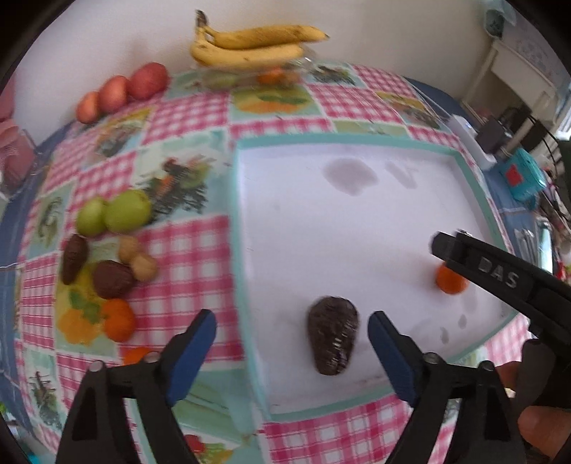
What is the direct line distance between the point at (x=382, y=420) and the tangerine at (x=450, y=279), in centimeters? 13.2 centimeters or so.
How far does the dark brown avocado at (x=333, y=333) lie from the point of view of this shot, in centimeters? The camera is 12.2 centimeters from the dark brown avocado at (x=333, y=333).
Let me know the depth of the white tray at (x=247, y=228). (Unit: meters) I'd say 0.181 meters.
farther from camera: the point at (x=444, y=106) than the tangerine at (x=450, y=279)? yes
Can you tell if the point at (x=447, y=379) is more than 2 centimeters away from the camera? yes
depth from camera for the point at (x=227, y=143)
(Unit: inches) I'd estimate 8.9 inches.
